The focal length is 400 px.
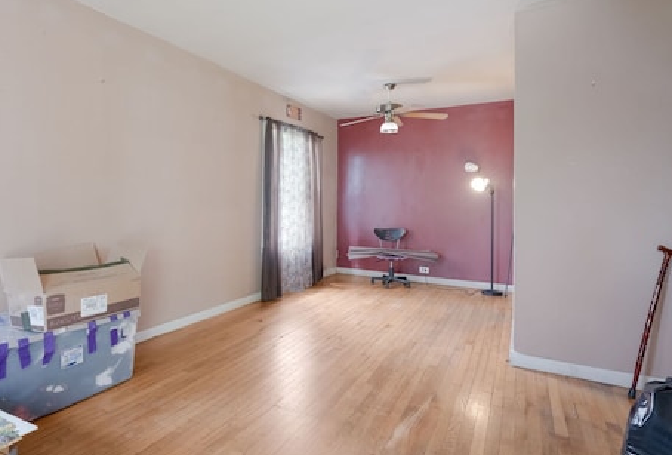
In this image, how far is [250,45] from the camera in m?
3.49

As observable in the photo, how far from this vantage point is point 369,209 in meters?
6.64

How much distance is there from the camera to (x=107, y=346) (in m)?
2.47

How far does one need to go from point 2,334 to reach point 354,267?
5241 mm

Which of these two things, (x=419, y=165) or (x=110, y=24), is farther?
(x=419, y=165)

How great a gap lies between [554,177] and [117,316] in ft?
10.3

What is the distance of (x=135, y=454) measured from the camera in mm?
1937

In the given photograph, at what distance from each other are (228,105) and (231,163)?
628 millimetres

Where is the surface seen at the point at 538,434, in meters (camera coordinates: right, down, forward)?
(1.02, 1.06, 2.38)

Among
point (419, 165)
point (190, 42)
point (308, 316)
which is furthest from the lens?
point (419, 165)

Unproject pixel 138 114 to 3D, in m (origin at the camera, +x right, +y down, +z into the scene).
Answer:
(-1.66, -0.94, 3.12)

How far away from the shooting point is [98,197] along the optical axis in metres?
2.85

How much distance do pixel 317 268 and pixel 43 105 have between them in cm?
421

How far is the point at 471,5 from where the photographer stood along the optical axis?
115 inches

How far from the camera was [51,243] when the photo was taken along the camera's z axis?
2.54 m

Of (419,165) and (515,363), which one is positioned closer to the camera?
(515,363)

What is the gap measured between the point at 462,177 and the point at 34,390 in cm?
547

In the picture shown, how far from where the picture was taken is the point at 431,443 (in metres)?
2.22

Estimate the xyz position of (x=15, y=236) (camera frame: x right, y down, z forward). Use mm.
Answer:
(-2029, 58, 2325)

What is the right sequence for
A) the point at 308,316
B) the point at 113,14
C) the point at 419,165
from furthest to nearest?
1. the point at 419,165
2. the point at 308,316
3. the point at 113,14

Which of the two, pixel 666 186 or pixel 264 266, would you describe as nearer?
pixel 666 186

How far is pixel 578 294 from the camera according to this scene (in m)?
3.07

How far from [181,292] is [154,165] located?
47.9 inches
